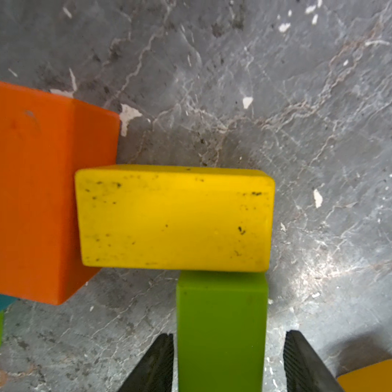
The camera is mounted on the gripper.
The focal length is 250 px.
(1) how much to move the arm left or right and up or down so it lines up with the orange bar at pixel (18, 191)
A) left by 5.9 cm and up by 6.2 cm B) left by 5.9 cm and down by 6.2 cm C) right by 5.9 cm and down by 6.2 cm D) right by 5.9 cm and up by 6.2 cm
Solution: A) left by 5.9 cm and up by 6.2 cm
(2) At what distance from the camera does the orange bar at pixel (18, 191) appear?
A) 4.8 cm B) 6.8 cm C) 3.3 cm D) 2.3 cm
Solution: B) 6.8 cm
